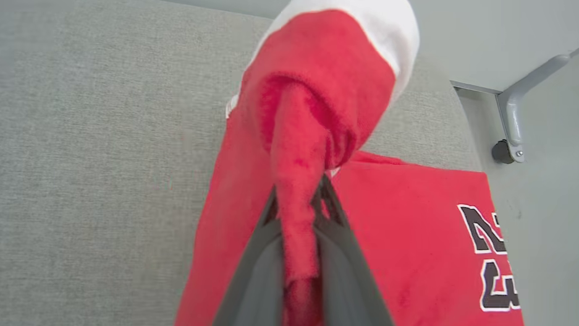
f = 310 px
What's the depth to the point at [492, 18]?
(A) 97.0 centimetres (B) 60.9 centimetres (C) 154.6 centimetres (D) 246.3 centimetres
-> (B) 60.9 centimetres
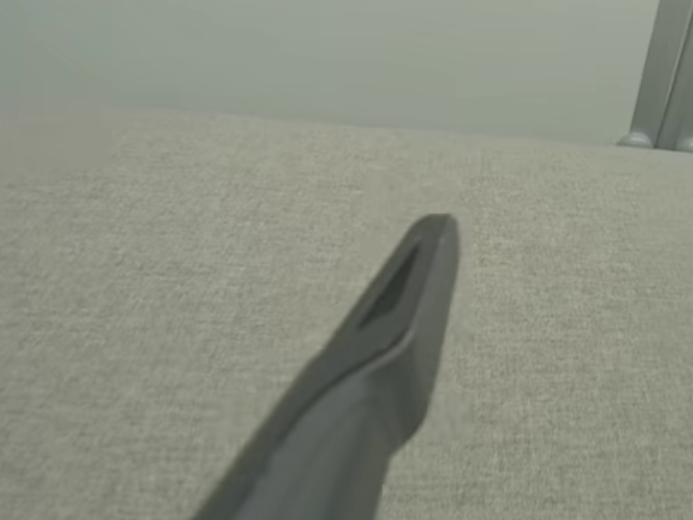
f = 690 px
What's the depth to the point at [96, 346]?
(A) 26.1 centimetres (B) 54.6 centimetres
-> (A) 26.1 centimetres
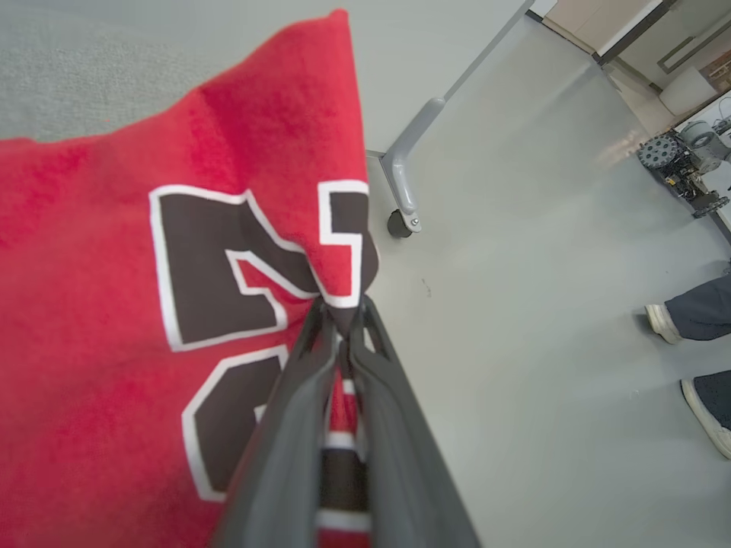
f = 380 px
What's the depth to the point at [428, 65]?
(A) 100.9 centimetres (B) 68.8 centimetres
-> (B) 68.8 centimetres
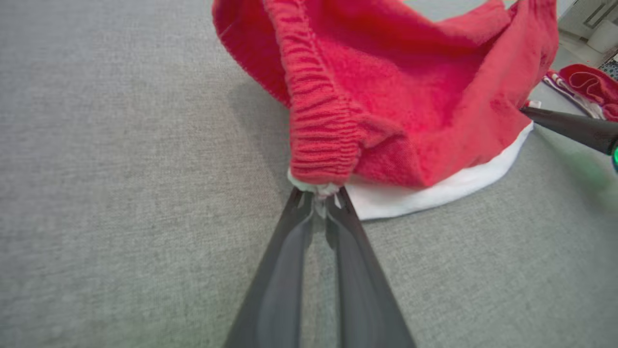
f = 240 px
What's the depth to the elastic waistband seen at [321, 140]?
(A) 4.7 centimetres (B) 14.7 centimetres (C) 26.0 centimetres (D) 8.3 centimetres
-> (D) 8.3 centimetres
